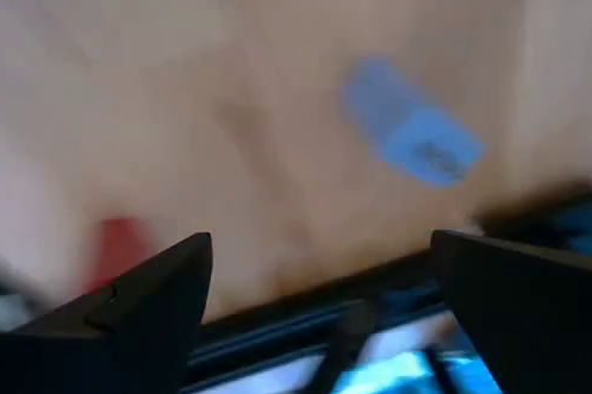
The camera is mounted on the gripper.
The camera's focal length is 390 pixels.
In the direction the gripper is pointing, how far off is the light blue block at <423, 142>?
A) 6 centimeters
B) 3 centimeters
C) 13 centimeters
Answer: A
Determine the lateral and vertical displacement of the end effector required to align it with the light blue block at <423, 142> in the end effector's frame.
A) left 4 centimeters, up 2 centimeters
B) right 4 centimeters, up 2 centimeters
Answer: B
